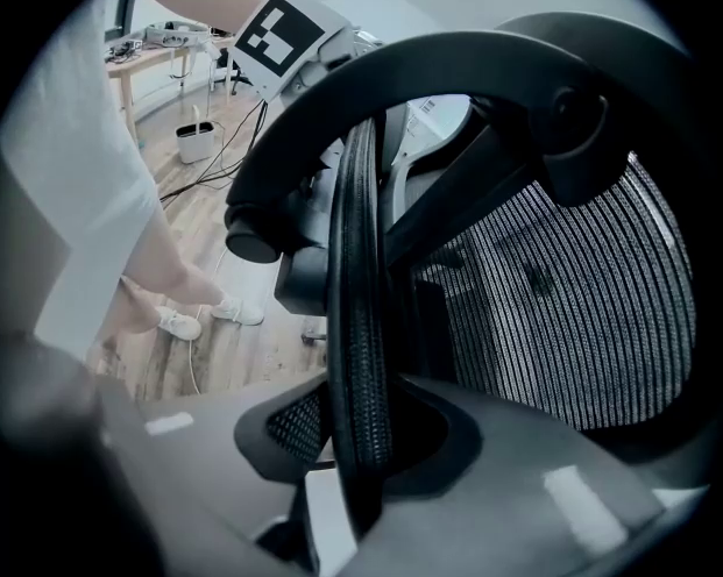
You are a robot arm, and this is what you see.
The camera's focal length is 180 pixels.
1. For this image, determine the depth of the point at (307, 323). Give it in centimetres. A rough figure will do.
~100 centimetres
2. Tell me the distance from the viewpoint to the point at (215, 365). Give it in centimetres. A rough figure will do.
~68 centimetres
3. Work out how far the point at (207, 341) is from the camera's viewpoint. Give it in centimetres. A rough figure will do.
~70 centimetres
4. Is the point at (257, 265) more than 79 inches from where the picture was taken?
no
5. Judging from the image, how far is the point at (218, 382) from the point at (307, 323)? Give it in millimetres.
~567 millimetres
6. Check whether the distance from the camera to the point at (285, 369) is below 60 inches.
yes
